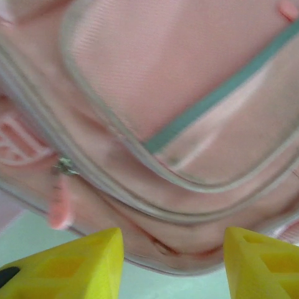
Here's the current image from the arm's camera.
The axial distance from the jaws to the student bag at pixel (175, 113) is 7.1 centimetres.
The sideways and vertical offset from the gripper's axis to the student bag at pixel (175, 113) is 0.2 centimetres to the right and 2.8 centimetres up.
